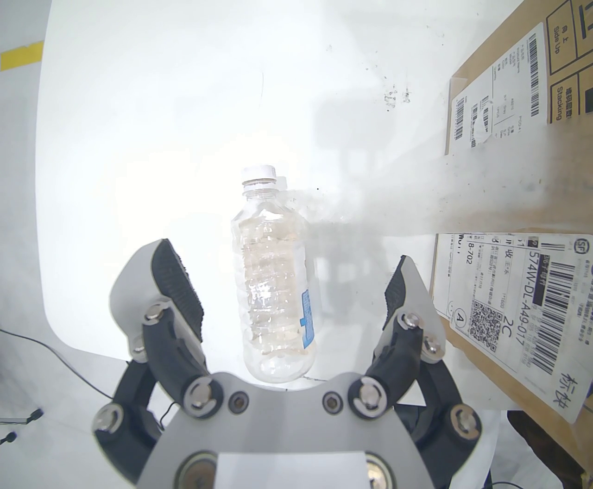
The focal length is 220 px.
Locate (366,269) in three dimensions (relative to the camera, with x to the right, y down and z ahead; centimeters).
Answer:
(7.9, 2.3, 22.4)

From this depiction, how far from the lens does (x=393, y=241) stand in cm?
21.7

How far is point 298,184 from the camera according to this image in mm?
220

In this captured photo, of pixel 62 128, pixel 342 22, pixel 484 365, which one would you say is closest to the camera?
pixel 484 365

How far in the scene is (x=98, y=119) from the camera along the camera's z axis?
0.231 m

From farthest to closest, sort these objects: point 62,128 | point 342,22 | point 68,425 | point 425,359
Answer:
1. point 68,425
2. point 62,128
3. point 342,22
4. point 425,359

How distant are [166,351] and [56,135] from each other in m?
0.332

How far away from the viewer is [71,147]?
9.41 inches

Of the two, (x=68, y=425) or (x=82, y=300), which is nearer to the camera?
(x=82, y=300)

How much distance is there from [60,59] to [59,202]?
16.9cm

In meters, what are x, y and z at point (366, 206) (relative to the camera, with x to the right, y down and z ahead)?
(0.077, -0.039, 0.216)

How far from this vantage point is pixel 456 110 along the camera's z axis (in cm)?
17.9

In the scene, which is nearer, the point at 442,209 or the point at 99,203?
the point at 442,209

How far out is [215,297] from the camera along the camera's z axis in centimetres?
24.6

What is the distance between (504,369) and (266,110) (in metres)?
0.272

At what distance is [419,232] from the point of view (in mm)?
213

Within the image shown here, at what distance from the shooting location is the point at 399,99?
7.84 inches

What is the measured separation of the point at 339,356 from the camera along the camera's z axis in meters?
0.240

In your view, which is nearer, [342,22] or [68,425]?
[342,22]

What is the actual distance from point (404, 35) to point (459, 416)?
0.285 m

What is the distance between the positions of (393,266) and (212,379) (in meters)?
0.205

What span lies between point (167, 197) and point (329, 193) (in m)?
0.172

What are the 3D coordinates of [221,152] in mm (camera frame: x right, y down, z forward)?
(-68, -96, 223)
